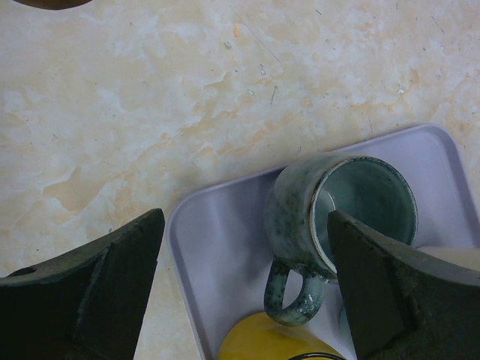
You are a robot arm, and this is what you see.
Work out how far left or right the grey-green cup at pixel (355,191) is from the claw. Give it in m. Just about 0.09 m to the right.
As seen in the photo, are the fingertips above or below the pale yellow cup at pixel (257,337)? In the photo, the fingertips are above the pale yellow cup at pixel (257,337).
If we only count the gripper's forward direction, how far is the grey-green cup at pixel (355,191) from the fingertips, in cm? I'd say 7 cm.
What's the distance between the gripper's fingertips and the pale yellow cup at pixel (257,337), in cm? That's about 10 cm.
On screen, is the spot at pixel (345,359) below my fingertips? Yes.
